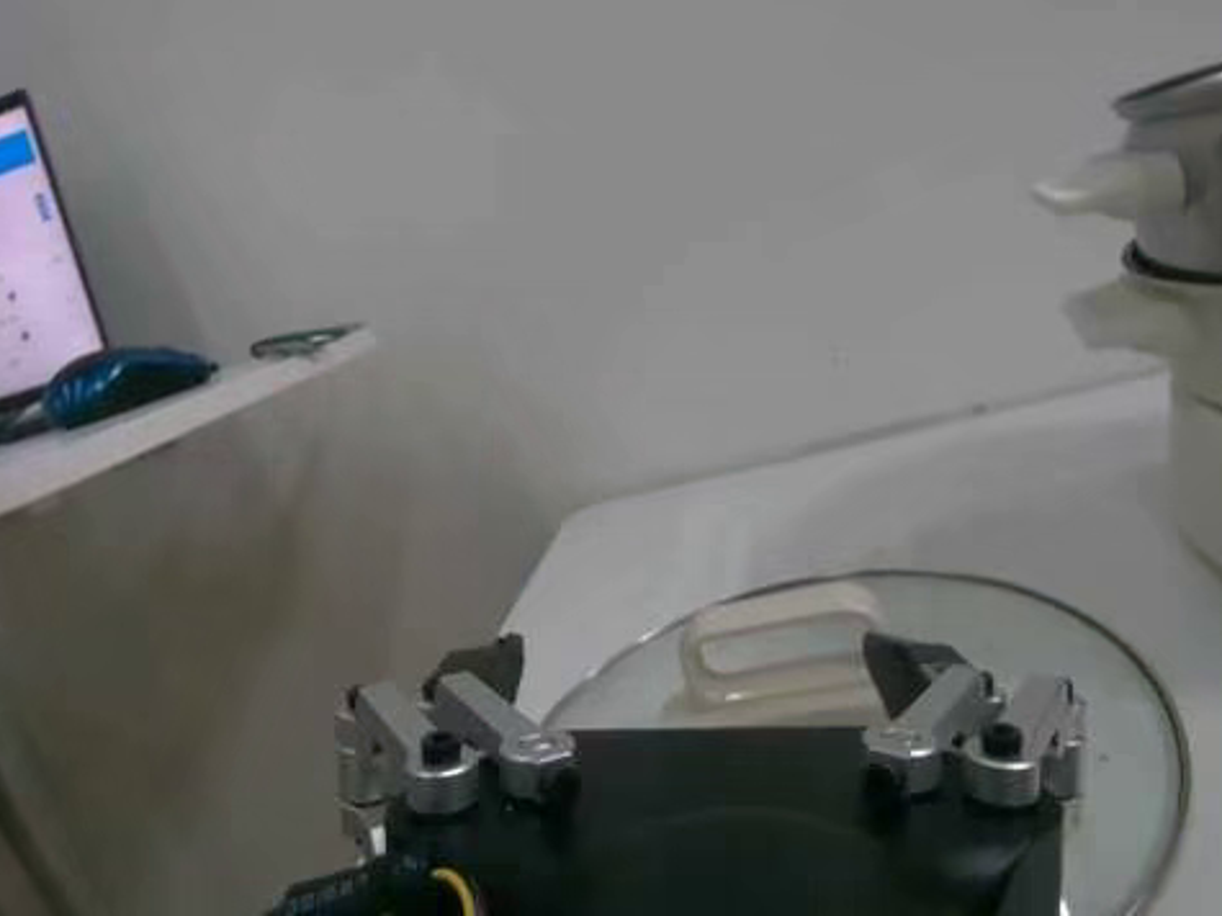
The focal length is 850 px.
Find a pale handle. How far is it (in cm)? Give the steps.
Pixel: (1125, 183)
Endpoints: (1035, 186), (1184, 186)
Apparent size = 1184 - 1035 = 149 px
Real size ~ 6.4 cm
Depth = focal length * real size / apparent size = 850 * 6.4 / 149 = 36.5 cm
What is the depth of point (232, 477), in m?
0.834
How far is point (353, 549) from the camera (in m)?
0.837
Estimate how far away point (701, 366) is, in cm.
72.2
